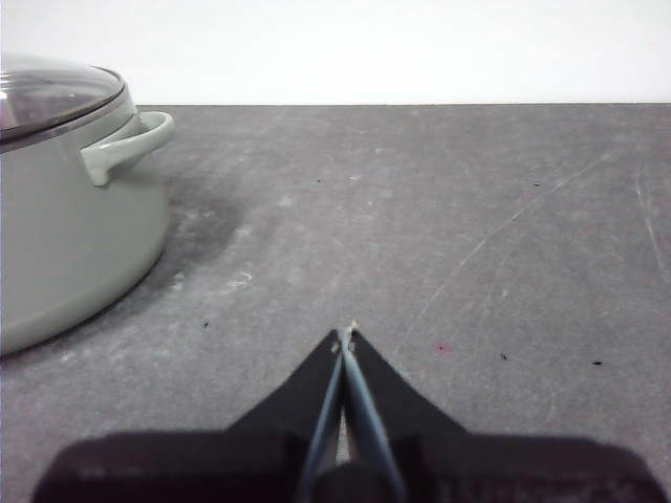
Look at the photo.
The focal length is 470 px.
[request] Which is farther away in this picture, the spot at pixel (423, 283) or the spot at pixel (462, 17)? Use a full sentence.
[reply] Comparing the spot at pixel (462, 17) and the spot at pixel (423, 283), the more distant object is the spot at pixel (462, 17).
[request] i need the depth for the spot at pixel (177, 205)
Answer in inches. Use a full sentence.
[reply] The spot at pixel (177, 205) appears at a camera distance of 19.0 inches.
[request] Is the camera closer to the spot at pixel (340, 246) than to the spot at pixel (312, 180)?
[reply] yes
